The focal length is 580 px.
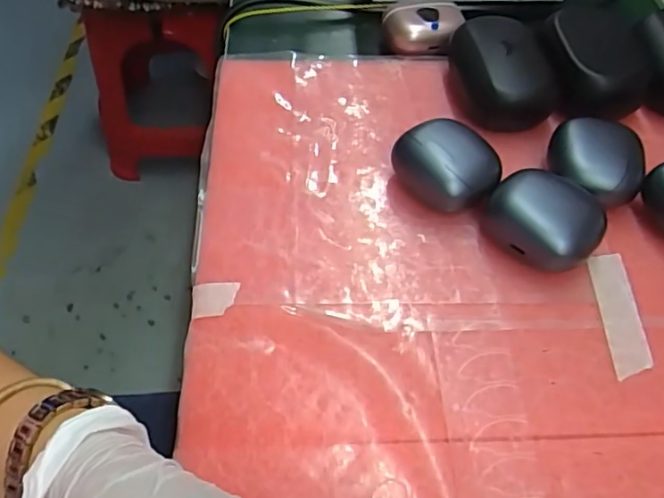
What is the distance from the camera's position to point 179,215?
119.8cm

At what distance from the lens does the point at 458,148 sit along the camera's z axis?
1.032 feet

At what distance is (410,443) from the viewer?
0.250 m

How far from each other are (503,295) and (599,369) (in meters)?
0.055

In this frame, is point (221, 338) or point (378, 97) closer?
point (221, 338)

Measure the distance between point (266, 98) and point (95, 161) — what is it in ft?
3.467

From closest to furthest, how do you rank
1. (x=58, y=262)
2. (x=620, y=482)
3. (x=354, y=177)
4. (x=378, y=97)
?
(x=620, y=482) → (x=354, y=177) → (x=378, y=97) → (x=58, y=262)

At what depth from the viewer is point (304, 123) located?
0.365 m

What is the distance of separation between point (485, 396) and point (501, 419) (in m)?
0.012

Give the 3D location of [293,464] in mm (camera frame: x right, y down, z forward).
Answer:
(-17, 92, 246)

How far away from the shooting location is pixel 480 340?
28.0cm

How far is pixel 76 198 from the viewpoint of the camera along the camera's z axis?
1.285 meters

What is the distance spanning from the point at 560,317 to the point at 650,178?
0.327 feet

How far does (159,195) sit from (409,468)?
1.092 meters

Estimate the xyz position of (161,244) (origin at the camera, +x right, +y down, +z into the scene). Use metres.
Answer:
(-0.350, -0.010, 1.179)

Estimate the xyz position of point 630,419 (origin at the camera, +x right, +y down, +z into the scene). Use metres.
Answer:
(0.134, 0.076, 0.259)

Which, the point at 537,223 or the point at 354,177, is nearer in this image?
the point at 537,223

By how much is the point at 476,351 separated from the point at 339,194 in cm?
11.8

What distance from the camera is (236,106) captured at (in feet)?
1.226

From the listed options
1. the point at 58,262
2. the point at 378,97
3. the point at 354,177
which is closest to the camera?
the point at 354,177

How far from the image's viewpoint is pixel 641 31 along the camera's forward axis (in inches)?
15.05

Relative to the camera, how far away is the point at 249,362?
0.889 feet

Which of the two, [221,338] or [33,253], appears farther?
[33,253]
